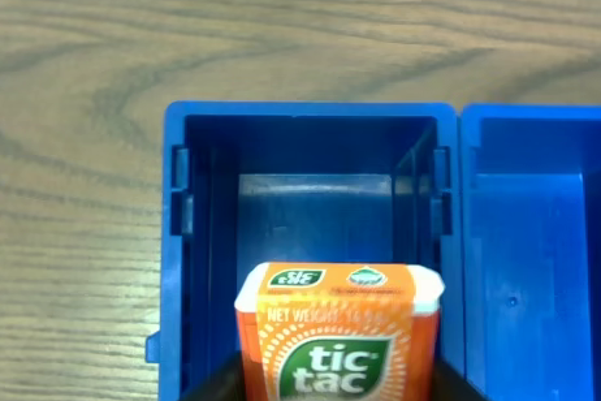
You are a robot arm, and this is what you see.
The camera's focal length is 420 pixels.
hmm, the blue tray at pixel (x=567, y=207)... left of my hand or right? Right.
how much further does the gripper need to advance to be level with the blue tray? 138 mm.
